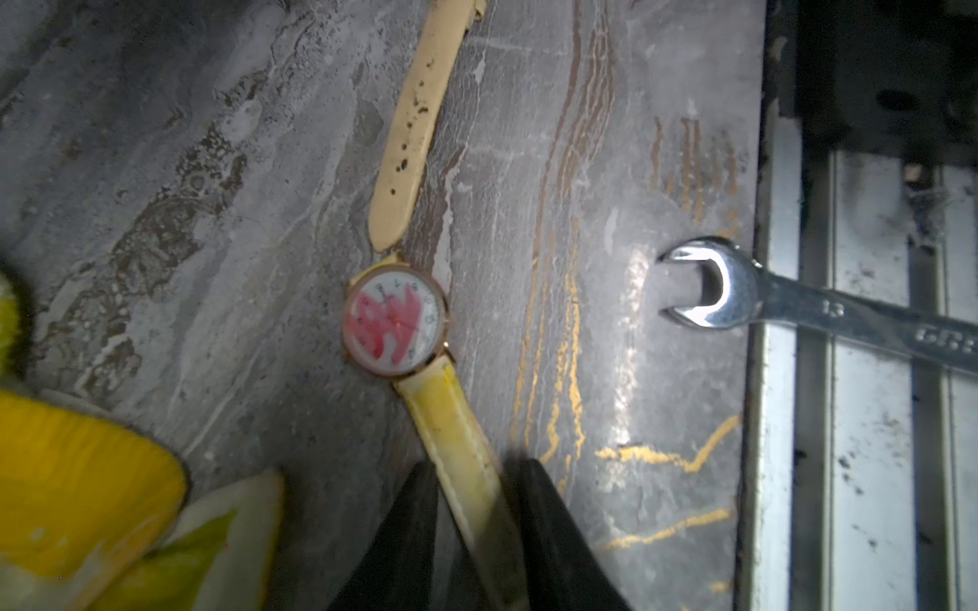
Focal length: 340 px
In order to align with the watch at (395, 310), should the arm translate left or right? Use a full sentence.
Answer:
Aligning the TCP with the watch at (395, 310) requires a shift to the left.
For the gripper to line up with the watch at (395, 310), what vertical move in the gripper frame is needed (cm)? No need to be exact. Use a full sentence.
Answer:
In the end effector frame, the vertical misalignment between the approach axis and the watch at (395, 310) is 4 centimeters up.
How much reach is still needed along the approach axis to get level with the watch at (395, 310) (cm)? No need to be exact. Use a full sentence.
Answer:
Only counting the approach direction, the watch at (395, 310) is forward of the fingertip plane by 3 centimeters.
